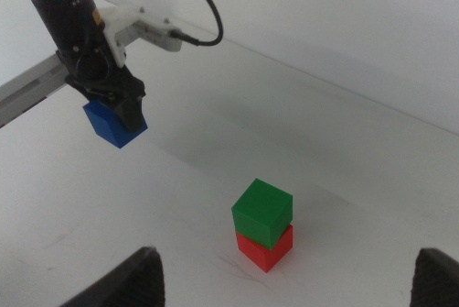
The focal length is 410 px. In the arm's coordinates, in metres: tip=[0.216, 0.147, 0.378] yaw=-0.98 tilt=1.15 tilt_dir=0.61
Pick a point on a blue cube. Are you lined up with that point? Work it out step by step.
Blue cube: pixel (112, 127)
Where the gripper would land if lowered straight down: below the picture
Offset right in the picture: about -0.198 m
Offset up in the picture: about 0.321 m
Picture right, in the arm's axes = (cos(yaw), sin(yaw)) = (cos(-0.98), sin(-0.98)) = (0.557, -0.830)
Picture up, in the arm's axes = (-sin(yaw), cos(yaw)) = (0.830, 0.557)
Move = offset right * picture right + offset up * picture up = -0.198 * (0.557, -0.830) + 0.321 * (0.830, 0.557) = (0.156, 0.343) m
Target = tip + move = (0.216, 0.147) + (0.156, 0.343) = (0.372, 0.490) m
Length of the move = sqrt(0.156^2 + 0.343^2) = 0.377 m
Lined up (within 0.02 m)? 0.377 >= 0.02, so no
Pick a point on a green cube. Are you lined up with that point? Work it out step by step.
Green cube: pixel (261, 211)
Where the gripper would land if lowered straight down: below the picture
Offset right in the picture: about -0.020 m
Offset up in the picture: about 0.228 m
Picture right, in the arm's axes = (cos(yaw), sin(yaw)) = (cos(-0.98), sin(-0.98)) = (0.557, -0.830)
Picture up, in the arm's axes = (-sin(yaw), cos(yaw)) = (0.830, 0.557)
Move = offset right * picture right + offset up * picture up = -0.020 * (0.557, -0.830) + 0.228 * (0.830, 0.557) = (0.178, 0.144) m
Target = tip + move = (0.216, 0.147) + (0.178, 0.144) = (0.394, 0.291) m
Length of the move = sqrt(0.178^2 + 0.144^2) = 0.229 m
Lined up (within 0.02 m)? 0.229 >= 0.02, so no
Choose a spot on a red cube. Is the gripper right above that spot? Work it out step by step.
Red cube: pixel (267, 247)
Where the gripper would land if lowered straight down: below the picture
Offset right in the picture: about -0.016 m
Offset up in the picture: about 0.215 m
Picture right, in the arm's axes = (cos(yaw), sin(yaw)) = (cos(-0.98), sin(-0.98)) = (0.557, -0.830)
Picture up, in the arm's axes = (-sin(yaw), cos(yaw)) = (0.830, 0.557)
Move = offset right * picture right + offset up * picture up = -0.016 * (0.557, -0.830) + 0.215 * (0.830, 0.557) = (0.170, 0.133) m
Target = tip + move = (0.216, 0.147) + (0.170, 0.133) = (0.386, 0.280) m
Length of the move = sqrt(0.170^2 + 0.133^2) = 0.216 m
Lined up (within 0.02 m)? 0.216 >= 0.02, so no
